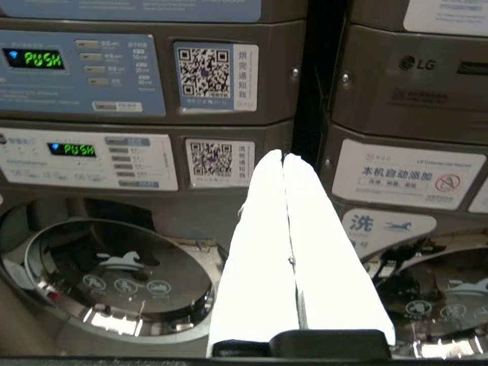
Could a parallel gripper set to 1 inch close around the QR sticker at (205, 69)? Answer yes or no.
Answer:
No
